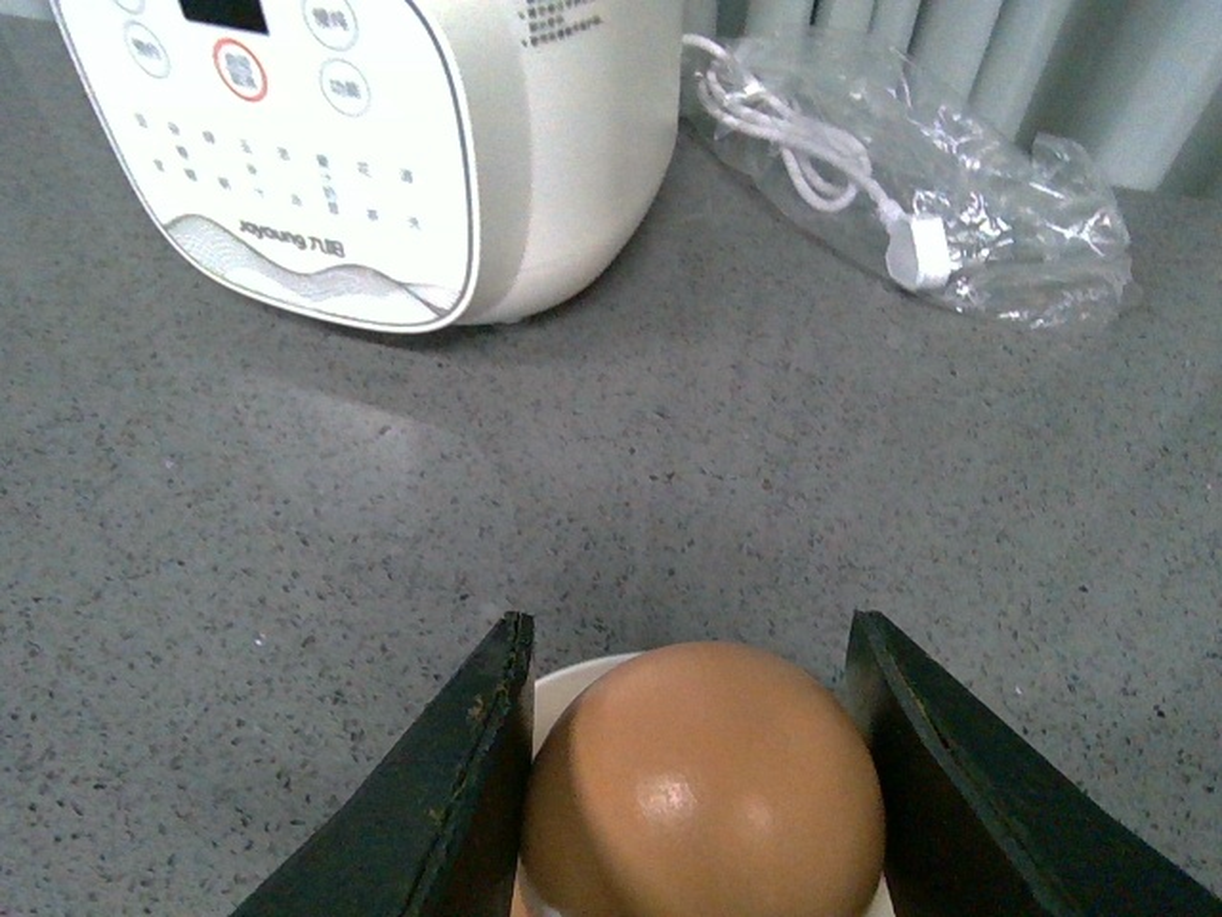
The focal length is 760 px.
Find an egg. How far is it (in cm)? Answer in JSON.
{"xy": [707, 782], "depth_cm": 7.5}
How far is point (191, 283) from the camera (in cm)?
35.0
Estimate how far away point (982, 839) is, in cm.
6.4
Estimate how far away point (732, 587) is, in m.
0.25
